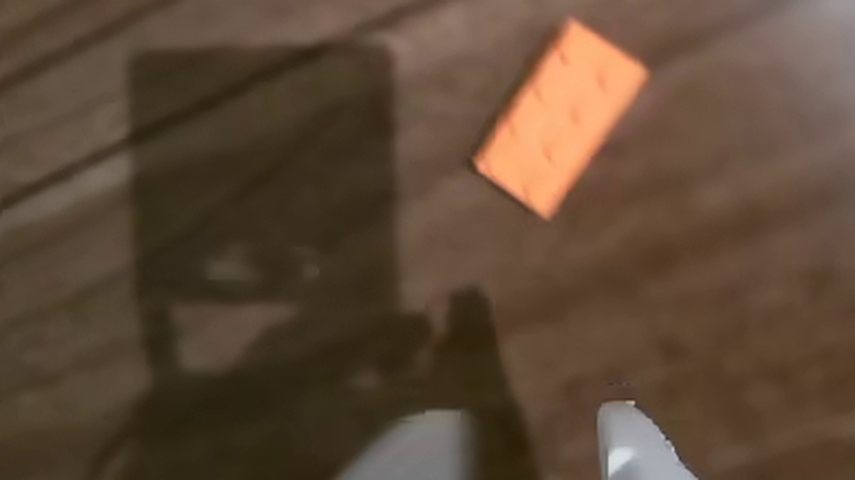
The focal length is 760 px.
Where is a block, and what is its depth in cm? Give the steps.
Position in the image: (558, 120)
Edge pixels: (509, 191), (611, 45)
Apparent span = sqrt((611 - 509)**2 + (191 - 45)**2) = 178 px
Actual span ~ 3.4 cm
Distance = focal length * actual span / apparent span = 760 * 3.4 / 178 = 14.5 cm
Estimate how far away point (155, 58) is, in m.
0.179
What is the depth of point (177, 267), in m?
0.179
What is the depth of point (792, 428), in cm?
14.7
